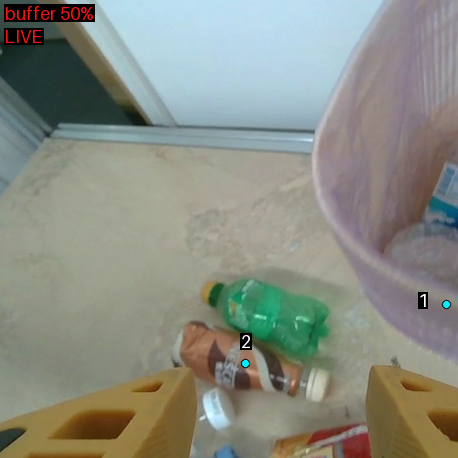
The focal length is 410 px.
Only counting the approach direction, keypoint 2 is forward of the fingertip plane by 237 mm.
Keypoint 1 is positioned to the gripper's right.
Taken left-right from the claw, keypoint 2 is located 37 mm left.
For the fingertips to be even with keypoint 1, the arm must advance 43 mm.
